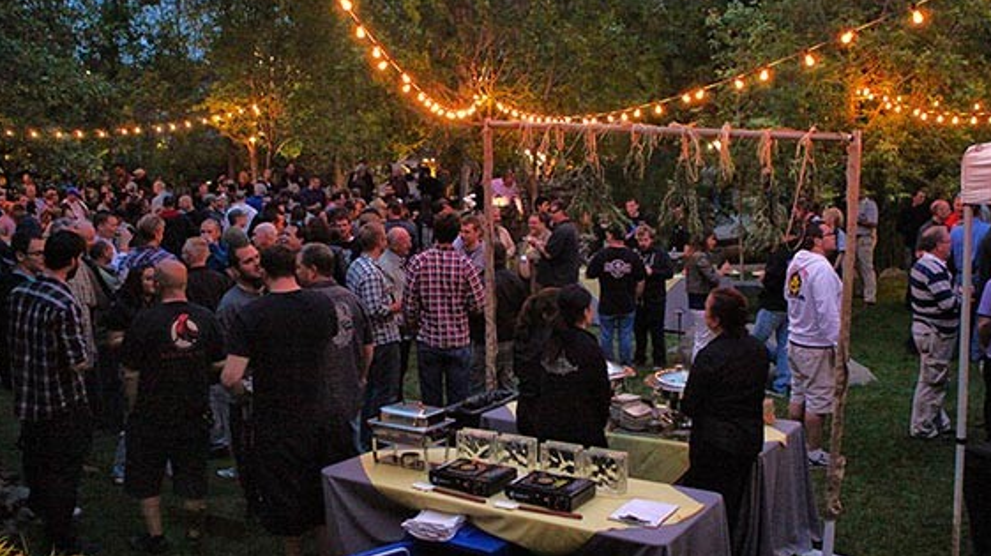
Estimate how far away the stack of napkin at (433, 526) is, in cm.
437.1
